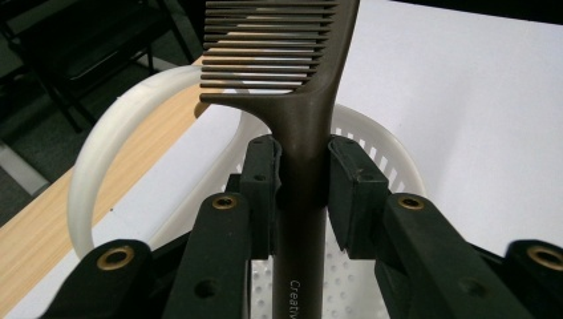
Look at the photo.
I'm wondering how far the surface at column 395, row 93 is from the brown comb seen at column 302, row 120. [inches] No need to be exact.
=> Going straight from the brown comb seen at column 302, row 120 to the surface at column 395, row 93 covers 8 in.
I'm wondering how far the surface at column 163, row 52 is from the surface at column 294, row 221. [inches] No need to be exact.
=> Going straight from the surface at column 294, row 221 to the surface at column 163, row 52 covers 65 in.
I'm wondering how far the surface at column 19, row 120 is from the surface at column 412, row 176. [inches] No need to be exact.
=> Going straight from the surface at column 412, row 176 to the surface at column 19, row 120 covers 71 in.
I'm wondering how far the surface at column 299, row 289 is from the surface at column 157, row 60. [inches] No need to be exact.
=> Going straight from the surface at column 157, row 60 to the surface at column 299, row 289 covers 63 in.
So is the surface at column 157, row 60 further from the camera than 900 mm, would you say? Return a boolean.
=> True
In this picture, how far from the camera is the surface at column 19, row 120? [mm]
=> Along the camera's viewing axis, the surface at column 19, row 120 is 1355 mm out.
